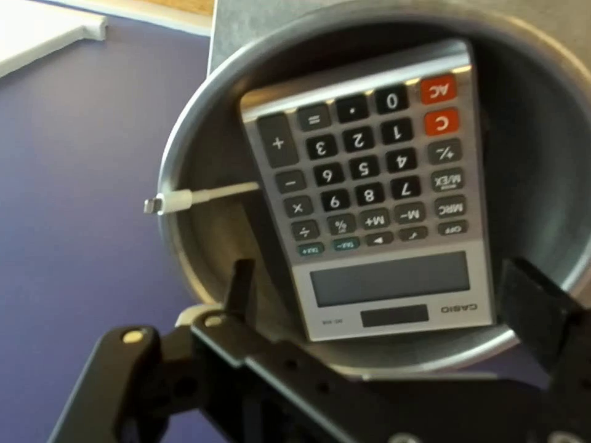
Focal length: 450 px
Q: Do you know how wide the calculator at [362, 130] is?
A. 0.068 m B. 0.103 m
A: B. 0.103 m
